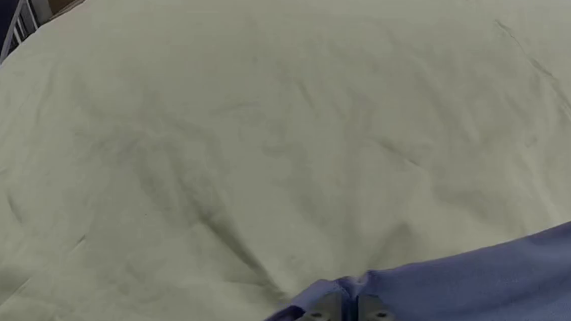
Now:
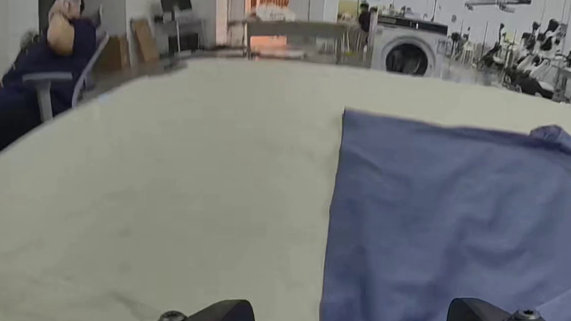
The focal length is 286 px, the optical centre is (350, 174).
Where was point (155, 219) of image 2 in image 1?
out of view
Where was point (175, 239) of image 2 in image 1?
out of view
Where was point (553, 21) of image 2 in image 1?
out of view
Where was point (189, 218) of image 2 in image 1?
out of view
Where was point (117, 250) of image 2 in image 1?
out of view
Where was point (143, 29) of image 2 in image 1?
out of view
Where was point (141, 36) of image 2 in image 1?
out of view
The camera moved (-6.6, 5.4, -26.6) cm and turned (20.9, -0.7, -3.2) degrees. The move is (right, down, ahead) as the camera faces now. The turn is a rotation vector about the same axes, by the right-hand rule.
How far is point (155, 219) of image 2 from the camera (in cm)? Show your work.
In image 1: out of view, so can't triangulate
Depth by eye ≈ 24.2 cm
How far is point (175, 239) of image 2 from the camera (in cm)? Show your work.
In image 1: out of view, so can't triangulate
Depth by eye ≈ 22.7 cm
